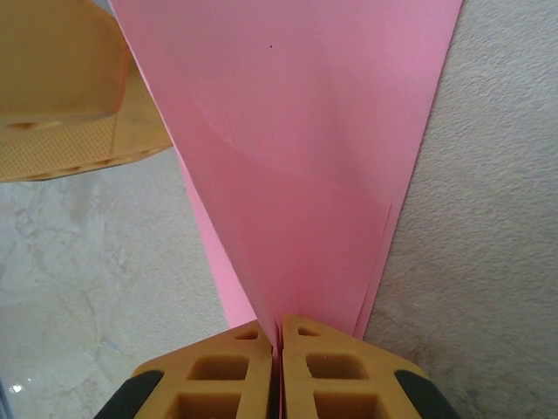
sideways alignment to the paper at <293, 102> - Right: 0.4 cm
fingertip plane to the paper at <293, 102> - 3.3 cm
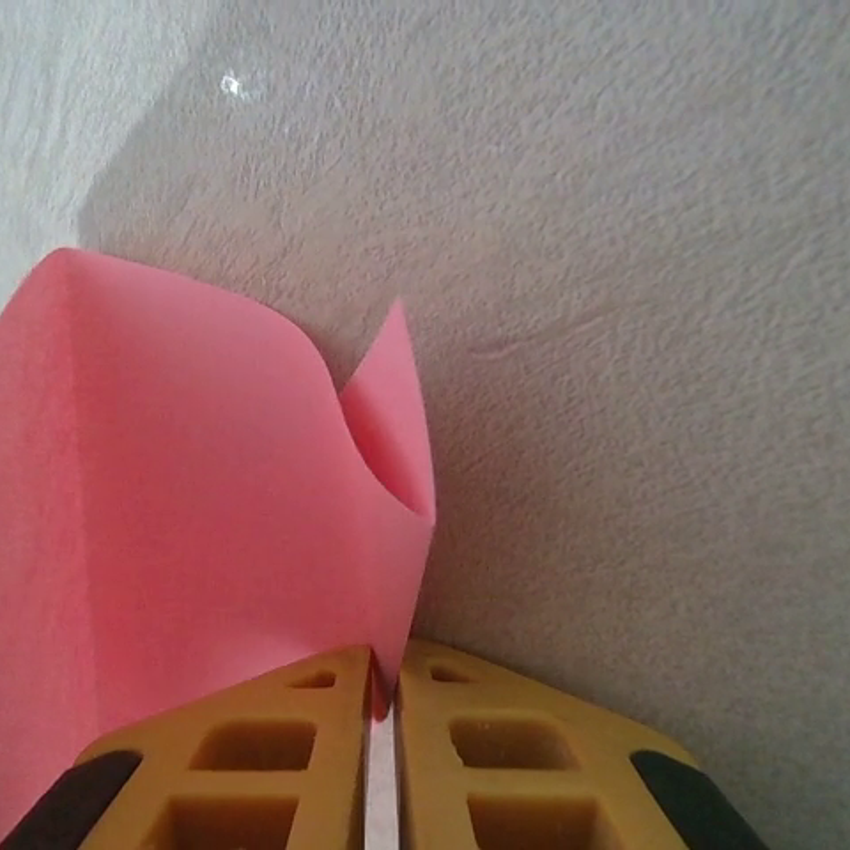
sideways alignment to the paper at <140, 512> - Left: 4.0 cm
fingertip plane to the paper at <140, 512> - 2.4 cm
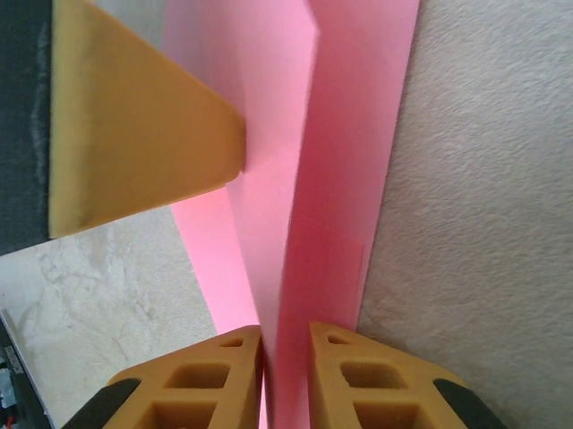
sideways alignment to the paper at <279, 240> - Left: 0.2 cm
fingertip plane to the paper at <279, 240> - 0.8 cm
